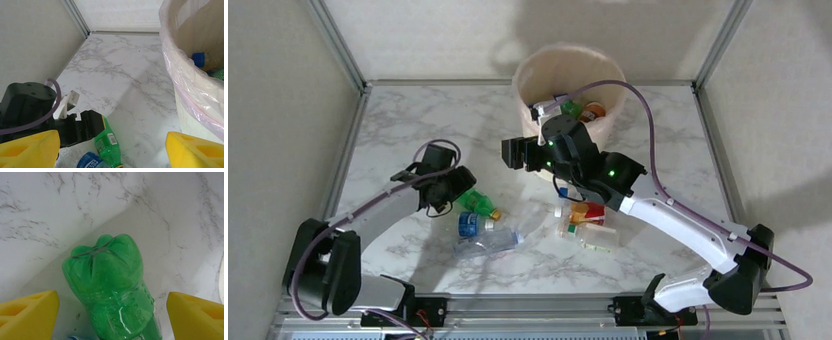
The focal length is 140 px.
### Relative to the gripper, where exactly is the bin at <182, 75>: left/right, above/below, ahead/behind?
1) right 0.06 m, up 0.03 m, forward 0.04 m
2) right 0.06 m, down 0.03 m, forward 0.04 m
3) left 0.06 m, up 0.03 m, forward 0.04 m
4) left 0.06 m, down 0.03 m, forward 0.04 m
1)

